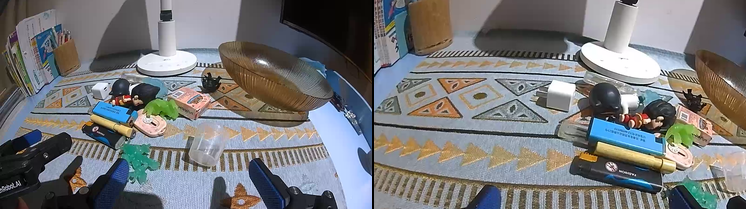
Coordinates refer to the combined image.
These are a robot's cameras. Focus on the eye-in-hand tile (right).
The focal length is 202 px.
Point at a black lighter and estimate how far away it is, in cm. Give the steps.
Pixel: (618, 173)
Edges: (614, 185), (620, 162)
Apparent size = √((620 − 614)² + (185 − 162)²) = 24 px
Physical size ≈ 2.1 cm
Distance = focal length × physical size / apparent size = 202 × 2.1 / 24 = 17.7 cm
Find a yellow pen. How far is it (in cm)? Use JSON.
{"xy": [635, 156], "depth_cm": 17.7}
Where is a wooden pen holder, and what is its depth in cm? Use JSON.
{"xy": [430, 23], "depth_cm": 26.9}
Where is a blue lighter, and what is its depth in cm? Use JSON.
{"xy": [627, 136], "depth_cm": 19.1}
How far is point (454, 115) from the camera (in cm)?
19.9
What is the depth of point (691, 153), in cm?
20.9
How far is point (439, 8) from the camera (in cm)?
26.6
